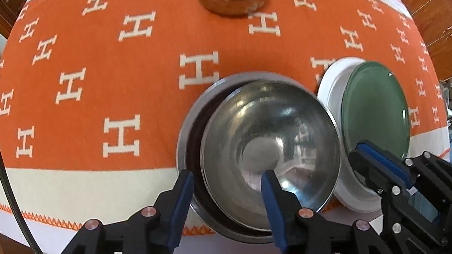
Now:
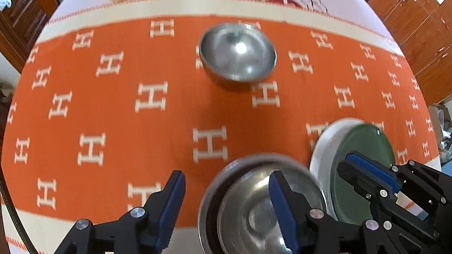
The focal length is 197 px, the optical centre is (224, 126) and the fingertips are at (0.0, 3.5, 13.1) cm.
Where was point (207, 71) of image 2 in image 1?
out of view
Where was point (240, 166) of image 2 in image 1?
[229, 84]
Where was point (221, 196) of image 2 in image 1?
[205, 121]
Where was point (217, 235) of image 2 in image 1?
[202, 176]
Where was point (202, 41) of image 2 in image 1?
out of view
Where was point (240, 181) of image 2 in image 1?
[231, 103]
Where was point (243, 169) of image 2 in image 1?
[233, 87]
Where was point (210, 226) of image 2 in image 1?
[193, 164]
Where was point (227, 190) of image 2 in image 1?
[214, 113]
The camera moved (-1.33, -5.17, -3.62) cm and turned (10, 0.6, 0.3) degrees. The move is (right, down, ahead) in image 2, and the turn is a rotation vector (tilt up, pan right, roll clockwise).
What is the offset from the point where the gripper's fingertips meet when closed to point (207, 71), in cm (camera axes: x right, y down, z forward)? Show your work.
Same point in image 1: out of view, so can't triangulate
Estimated depth: about 26.4 cm
Right of the camera: about -2.3 cm
Down from the camera: about -7.6 cm
Offset = (right, down, depth) - fingertips = (-2.3, -7.6, 26.4) - (0.0, 3.5, 13.1) = (-2.3, -11.1, 13.3) cm
Would closing now pinch that exact spot? no
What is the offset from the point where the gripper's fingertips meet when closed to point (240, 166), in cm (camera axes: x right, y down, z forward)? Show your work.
Same point in image 1: (229, 84)
Lens distortion: small
With the camera's turn undone = (229, 84) rotated by (-10, -0.6, -0.3) degrees = (227, 119)
Disparity in y = 119 - 166 = -47 px
Pixels from centre = 119 - 126 = -7 px
Depth = (focal length * move down - pixels from centre * move ahead) / disparity = (197 * (-5.17) - (-7) * (-3.62)) / (-47) = (-1018.49 - 25.34) / (-47) = -1043.83 / (-47) = 22.2 cm
Right of the camera: about 1.9 cm
Down from the camera: about 4.7 cm
Offset = (right, down, depth) - fingertips = (1.9, 4.7, 22.2) - (0.0, 3.5, 13.1) = (1.9, 1.2, 9.1) cm
Would closing now pinch that exact spot? no
